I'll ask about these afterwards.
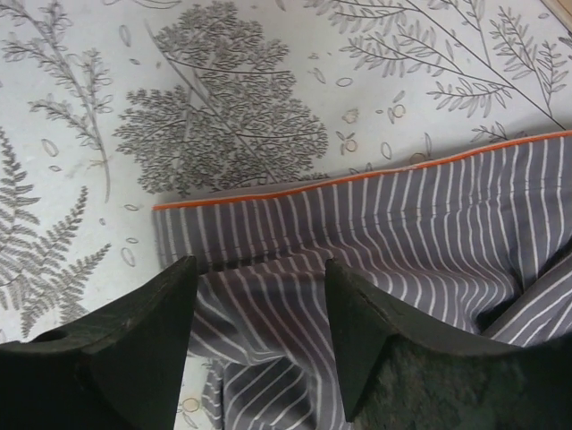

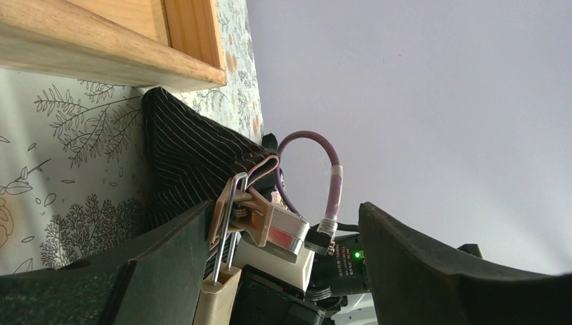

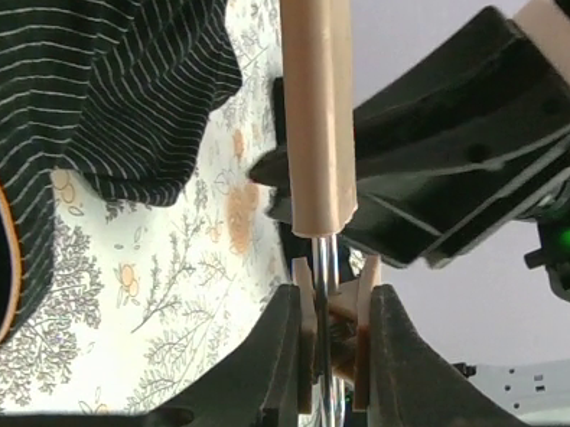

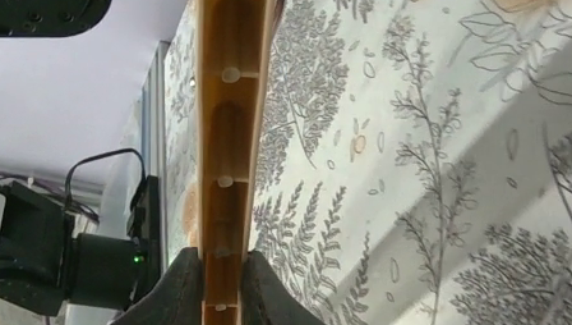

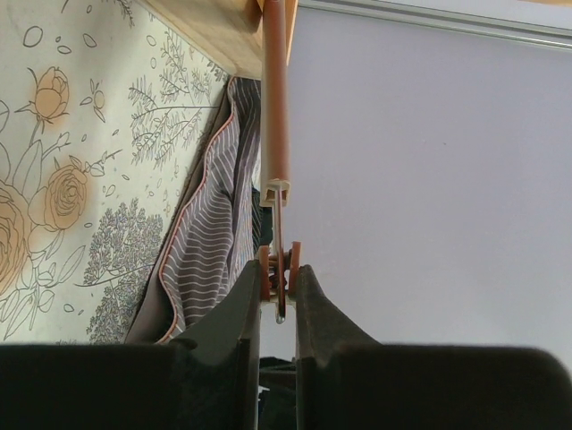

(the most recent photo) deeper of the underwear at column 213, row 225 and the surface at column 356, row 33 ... the surface at column 356, row 33
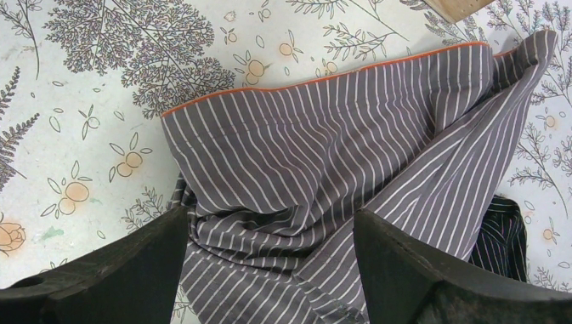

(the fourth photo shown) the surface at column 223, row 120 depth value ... 4.2 in
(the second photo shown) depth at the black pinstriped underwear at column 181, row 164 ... 9.2 in
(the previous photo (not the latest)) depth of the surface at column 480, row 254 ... 34.9 in
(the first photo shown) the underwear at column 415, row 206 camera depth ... 7.6 in
